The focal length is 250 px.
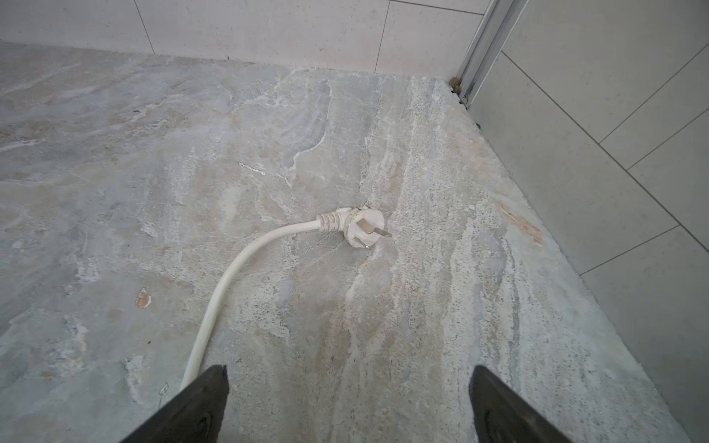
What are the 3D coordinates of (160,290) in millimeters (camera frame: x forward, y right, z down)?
(162, -117, 31)

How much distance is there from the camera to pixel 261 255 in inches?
7.28

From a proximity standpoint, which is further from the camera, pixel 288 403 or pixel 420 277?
pixel 420 277

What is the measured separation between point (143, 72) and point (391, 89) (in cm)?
30.0

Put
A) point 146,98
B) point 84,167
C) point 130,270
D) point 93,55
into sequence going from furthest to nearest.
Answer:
point 93,55, point 146,98, point 84,167, point 130,270

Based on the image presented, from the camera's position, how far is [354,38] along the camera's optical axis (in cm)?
35.4

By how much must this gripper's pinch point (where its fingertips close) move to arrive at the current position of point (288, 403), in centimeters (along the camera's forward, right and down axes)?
(4.6, -2.9, 3.6)

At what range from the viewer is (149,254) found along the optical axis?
173mm

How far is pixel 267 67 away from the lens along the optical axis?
328mm

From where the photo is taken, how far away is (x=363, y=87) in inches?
13.28

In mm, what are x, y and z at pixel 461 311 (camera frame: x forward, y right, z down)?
(185, 89, 51)

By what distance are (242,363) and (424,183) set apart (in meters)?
0.215

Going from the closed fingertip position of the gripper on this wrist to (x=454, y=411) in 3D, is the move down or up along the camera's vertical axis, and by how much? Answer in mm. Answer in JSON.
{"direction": "down", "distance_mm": 47}

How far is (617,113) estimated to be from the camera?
24.5cm

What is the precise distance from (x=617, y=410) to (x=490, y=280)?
104 millimetres

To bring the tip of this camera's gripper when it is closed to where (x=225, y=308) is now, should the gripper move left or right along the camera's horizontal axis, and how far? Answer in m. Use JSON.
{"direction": "left", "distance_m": 0.075}

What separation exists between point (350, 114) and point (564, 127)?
0.820 ft

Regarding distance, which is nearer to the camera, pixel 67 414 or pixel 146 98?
pixel 67 414

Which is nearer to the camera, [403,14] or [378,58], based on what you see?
[403,14]

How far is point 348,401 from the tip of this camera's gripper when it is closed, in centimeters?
6.3

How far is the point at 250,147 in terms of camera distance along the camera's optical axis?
0.801 feet

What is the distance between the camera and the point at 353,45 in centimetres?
36.2

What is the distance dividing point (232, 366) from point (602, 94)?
0.406 metres

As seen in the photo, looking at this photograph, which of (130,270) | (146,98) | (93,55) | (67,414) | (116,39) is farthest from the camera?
(116,39)

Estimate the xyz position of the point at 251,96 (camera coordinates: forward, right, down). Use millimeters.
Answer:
(289, -105, -154)

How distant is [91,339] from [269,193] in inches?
5.59

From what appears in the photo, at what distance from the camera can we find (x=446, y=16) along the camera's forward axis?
1.148 ft
